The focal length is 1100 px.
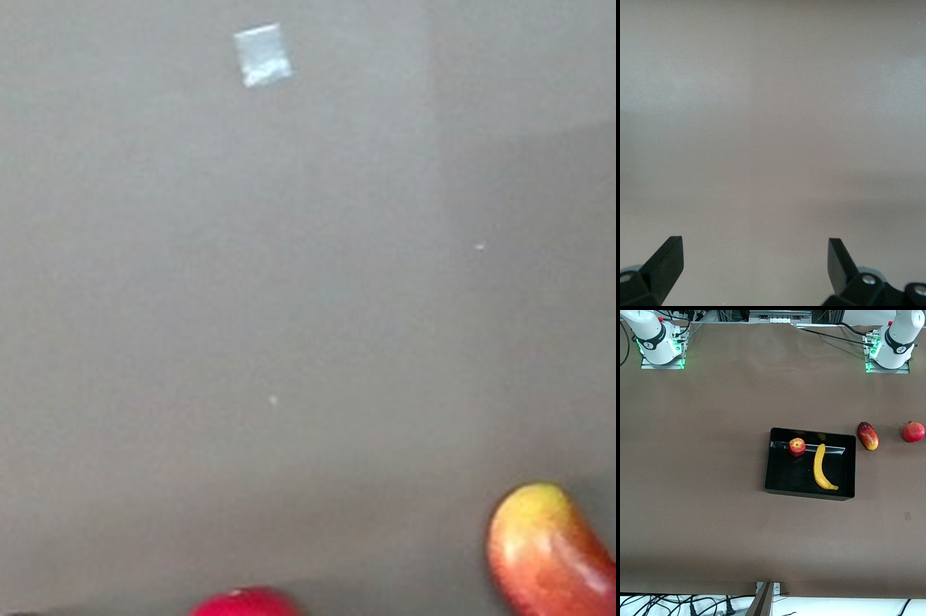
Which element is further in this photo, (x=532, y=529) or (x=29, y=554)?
(x=29, y=554)

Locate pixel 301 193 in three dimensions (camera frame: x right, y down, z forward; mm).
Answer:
(-4, -64, 624)

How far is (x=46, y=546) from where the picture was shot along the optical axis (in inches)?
25.17

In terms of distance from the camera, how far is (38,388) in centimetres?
63.2

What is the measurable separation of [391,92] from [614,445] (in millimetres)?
241

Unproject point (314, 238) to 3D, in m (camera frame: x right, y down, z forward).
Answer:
(0.004, -0.038, 0.626)

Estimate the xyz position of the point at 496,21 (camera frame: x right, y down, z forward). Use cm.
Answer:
(10.4, -15.8, 61.8)

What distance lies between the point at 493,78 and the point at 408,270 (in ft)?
0.382

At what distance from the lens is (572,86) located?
0.621 metres

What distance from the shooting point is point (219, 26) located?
0.617 m

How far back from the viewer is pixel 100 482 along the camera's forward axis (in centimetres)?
63.6

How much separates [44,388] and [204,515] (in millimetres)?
119

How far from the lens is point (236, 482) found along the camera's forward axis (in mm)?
636

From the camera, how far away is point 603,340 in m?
0.632

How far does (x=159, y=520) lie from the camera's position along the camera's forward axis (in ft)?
2.094

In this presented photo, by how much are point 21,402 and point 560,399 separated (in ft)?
1.026

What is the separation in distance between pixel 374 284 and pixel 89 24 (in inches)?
8.37

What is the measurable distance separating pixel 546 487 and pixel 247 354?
0.187 m

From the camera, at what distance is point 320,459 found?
63.5 centimetres
